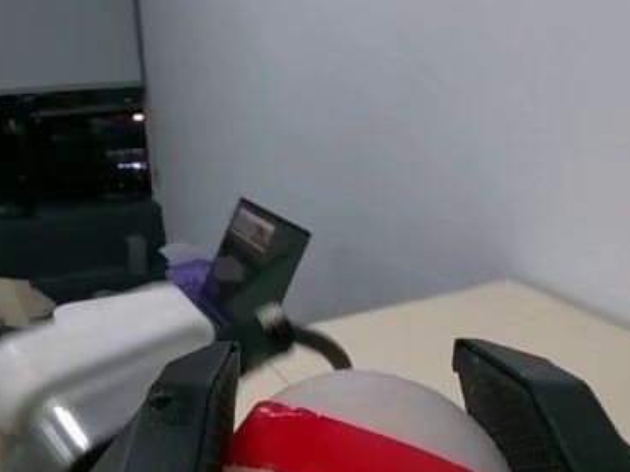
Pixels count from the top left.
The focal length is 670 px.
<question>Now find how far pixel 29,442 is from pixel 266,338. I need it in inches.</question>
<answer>~2.4 in</answer>
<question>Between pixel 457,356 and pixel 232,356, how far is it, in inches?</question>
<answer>~1.5 in</answer>
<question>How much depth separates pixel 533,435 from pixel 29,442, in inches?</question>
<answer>~1.4 in</answer>
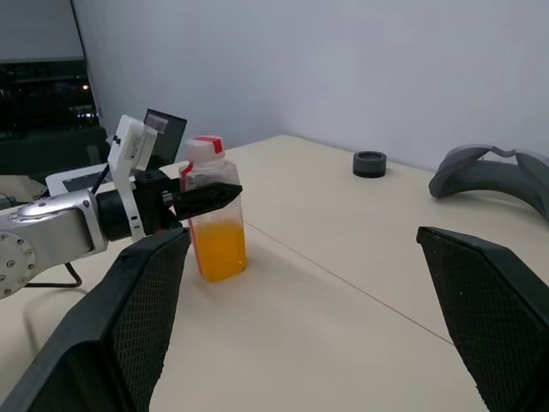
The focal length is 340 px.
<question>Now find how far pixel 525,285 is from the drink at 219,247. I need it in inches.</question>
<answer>~12.9 in</answer>
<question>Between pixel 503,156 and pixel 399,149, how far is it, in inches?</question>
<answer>~9.4 in</answer>
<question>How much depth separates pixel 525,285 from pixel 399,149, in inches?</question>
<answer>~25.0 in</answer>
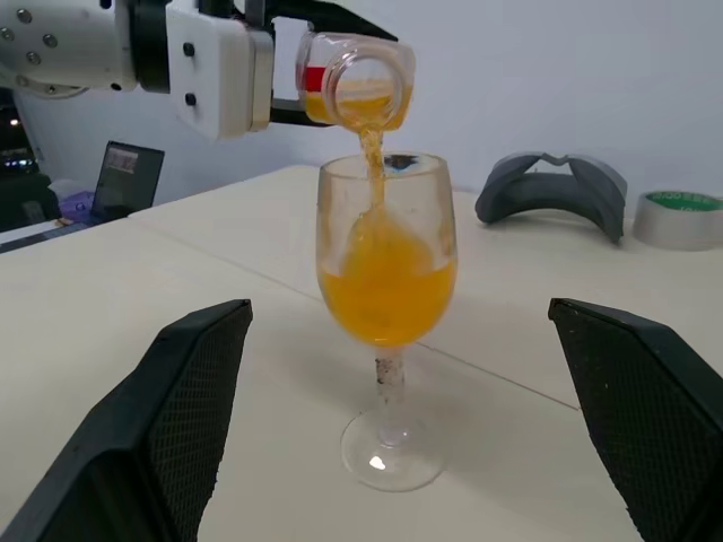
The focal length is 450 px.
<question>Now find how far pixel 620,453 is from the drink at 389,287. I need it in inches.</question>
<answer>~5.0 in</answer>
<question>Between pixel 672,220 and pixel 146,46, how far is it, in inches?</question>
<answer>~20.3 in</answer>
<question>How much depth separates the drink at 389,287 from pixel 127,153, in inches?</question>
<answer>~31.3 in</answer>
